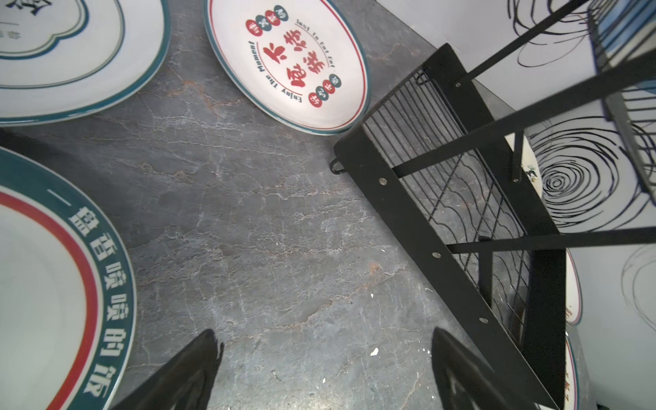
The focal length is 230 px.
How far does the hand have to reach forward to get level with the rack at x=443, y=213? A rough figure will do.
approx. 230 mm
What is the distance that the fingertips are from the green-rimmed plate at x=53, y=284? A rough figure will do.
approx. 177 mm
Would a move to the left bring the gripper in line with the rack at x=443, y=213?
nope
